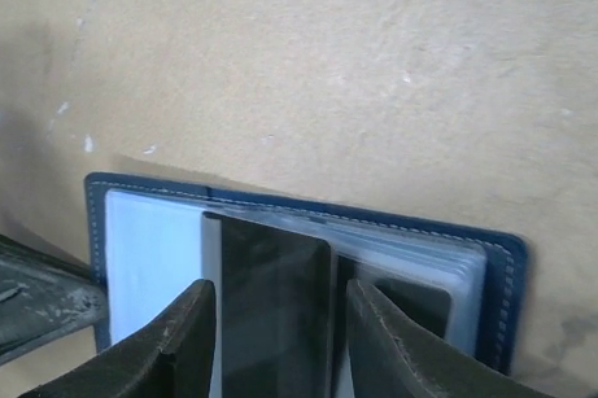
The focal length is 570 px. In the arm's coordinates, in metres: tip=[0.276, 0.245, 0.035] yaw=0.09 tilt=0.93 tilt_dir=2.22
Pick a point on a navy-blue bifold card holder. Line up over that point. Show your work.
Navy-blue bifold card holder: at (282, 248)
Spot straight below the gripper: (301, 282)
Error right in the picture ≈ -0.006 m
Error up in the picture ≈ 0.010 m
Picture right, in the arm's axes = (cos(yaw), sin(yaw)) = (cos(0.09), sin(0.09)) = (0.996, 0.090)
Picture up, in the arm's axes = (-sin(yaw), cos(yaw)) = (-0.090, 0.996)
Move = error right * picture right + error up * picture up = -0.006 * (0.996, 0.090) + 0.010 * (-0.090, 0.996) = (-0.007, 0.009) m
New position = tip + move = (0.276, 0.245) + (-0.007, 0.009) = (0.269, 0.254) m
Distance to move = sqrt((-0.007)^2 + 0.009^2) = 0.011 m
Lined up before moving (within 0.02 m)? 0.011 < 0.02, so yes
